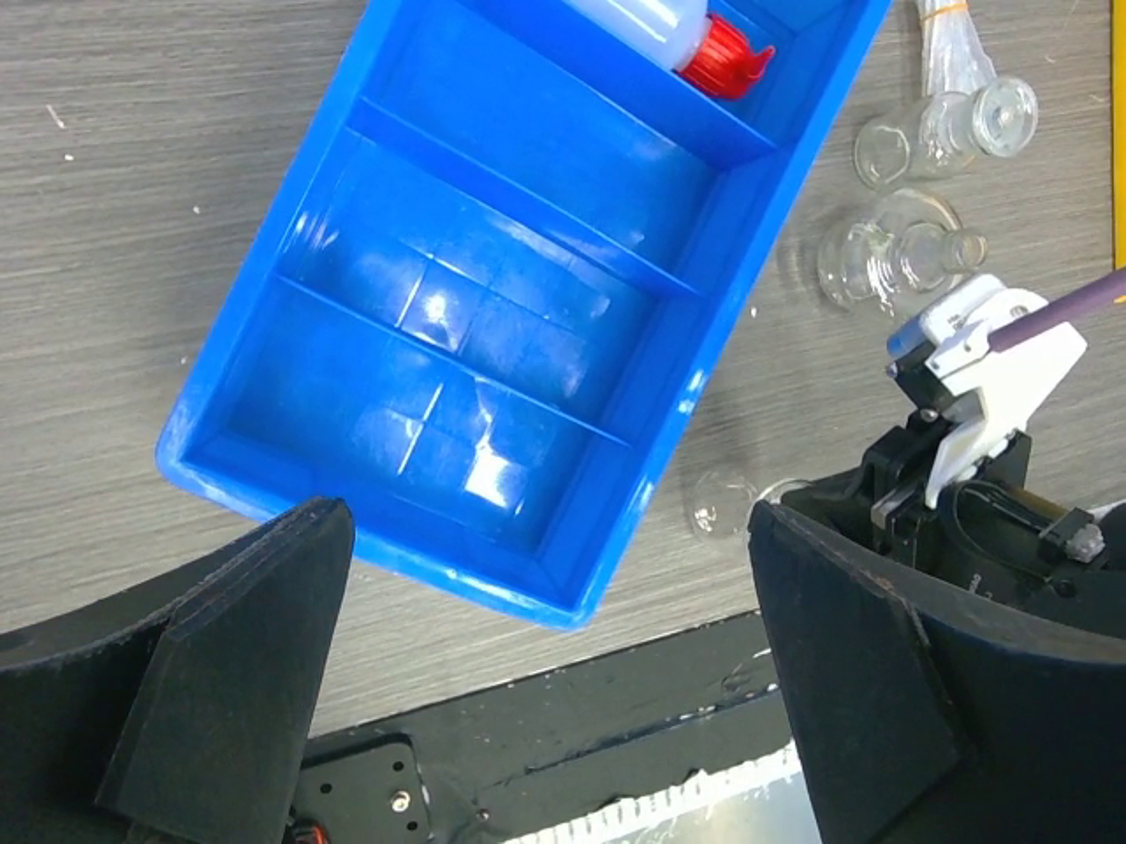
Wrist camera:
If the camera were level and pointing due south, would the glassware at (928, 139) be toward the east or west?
west
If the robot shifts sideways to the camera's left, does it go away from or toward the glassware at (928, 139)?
away from
